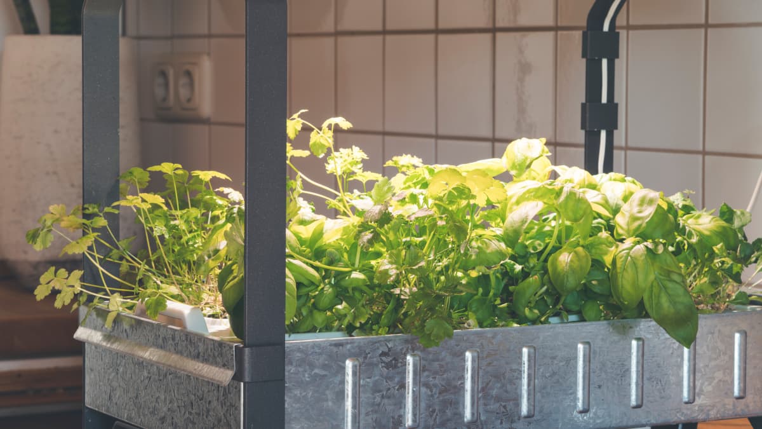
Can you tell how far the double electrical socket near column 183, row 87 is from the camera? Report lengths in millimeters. 2131 mm
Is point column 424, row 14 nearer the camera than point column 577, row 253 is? no
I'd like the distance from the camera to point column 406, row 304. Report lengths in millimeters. 871 mm
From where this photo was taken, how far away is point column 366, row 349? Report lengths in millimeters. 843 mm
